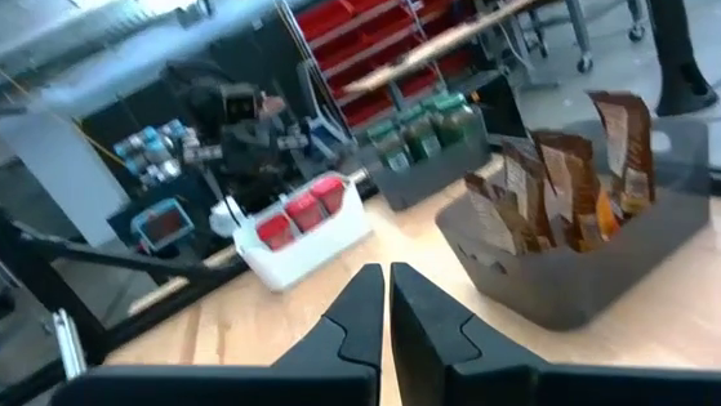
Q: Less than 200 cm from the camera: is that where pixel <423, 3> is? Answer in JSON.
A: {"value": false}
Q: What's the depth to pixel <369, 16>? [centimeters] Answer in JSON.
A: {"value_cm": 409}
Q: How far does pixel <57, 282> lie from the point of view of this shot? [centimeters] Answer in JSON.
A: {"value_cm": 64}
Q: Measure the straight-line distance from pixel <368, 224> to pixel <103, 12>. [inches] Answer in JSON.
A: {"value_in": 175}
